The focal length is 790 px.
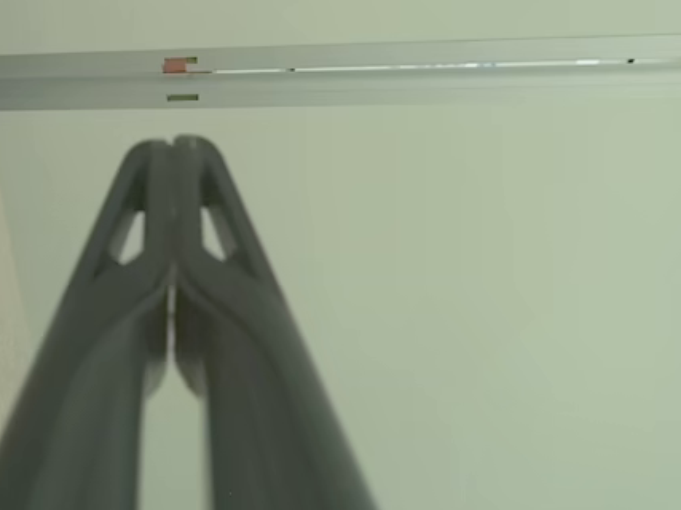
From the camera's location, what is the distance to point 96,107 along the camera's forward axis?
0.80 meters

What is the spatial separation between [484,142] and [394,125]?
100 millimetres

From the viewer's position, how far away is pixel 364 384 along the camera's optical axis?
1.14 metres

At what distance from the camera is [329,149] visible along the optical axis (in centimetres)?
87.3

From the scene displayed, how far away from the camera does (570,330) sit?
3.586 ft

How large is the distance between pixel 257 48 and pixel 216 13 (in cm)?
5.8

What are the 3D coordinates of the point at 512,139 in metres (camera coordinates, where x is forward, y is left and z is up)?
(0.894, -0.182, 0.128)

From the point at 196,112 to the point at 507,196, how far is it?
368 mm

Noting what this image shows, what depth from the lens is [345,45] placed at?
0.79m

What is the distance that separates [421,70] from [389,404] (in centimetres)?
51.6

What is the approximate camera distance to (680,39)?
82.8 cm

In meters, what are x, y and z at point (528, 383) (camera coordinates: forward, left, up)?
(1.148, -0.237, -0.162)

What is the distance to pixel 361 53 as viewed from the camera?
793 mm

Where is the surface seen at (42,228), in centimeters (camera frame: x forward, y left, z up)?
(89.3, 35.4, 2.6)

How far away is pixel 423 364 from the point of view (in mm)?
1113

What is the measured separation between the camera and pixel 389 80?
821 millimetres

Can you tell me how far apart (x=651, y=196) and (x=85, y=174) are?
63.9 cm
